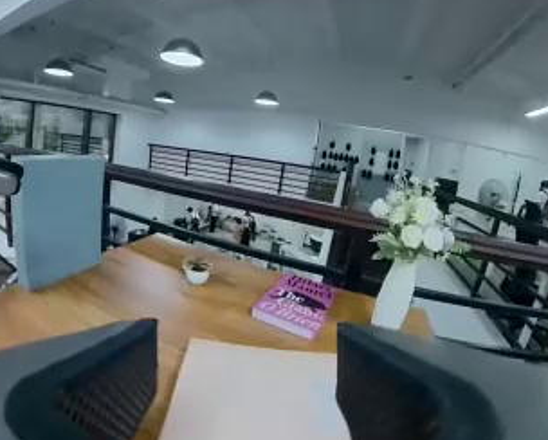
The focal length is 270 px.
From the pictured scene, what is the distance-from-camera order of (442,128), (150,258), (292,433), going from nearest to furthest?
(292,433) → (150,258) → (442,128)

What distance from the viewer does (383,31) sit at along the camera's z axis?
3.756 m

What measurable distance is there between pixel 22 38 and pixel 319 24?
5.441 metres

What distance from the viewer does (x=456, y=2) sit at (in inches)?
99.53

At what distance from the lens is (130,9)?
332.4 centimetres

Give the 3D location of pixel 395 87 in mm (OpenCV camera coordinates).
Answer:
(2795, -2908, 5489)

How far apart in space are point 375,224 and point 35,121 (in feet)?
23.471

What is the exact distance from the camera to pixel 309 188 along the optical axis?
22.937 ft

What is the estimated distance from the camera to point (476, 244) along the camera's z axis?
80.5 centimetres

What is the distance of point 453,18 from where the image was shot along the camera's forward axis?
114.68 inches

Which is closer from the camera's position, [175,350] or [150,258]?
[175,350]

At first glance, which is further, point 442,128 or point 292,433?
point 442,128

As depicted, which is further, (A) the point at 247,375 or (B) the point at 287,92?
(B) the point at 287,92

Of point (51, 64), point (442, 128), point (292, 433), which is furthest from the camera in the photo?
point (442, 128)

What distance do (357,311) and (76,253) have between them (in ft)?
2.575

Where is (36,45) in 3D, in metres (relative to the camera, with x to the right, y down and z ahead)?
(-4.472, -3.226, 3.435)

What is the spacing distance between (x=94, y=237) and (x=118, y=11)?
190.64 inches

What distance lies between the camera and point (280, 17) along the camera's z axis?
3.710 metres

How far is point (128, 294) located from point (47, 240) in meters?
0.238

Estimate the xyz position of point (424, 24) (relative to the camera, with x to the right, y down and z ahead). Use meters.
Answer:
(2.340, -2.855, 3.259)

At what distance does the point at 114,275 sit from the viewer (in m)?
0.687

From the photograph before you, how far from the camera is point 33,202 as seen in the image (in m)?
0.466

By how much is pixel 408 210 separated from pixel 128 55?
6859 mm
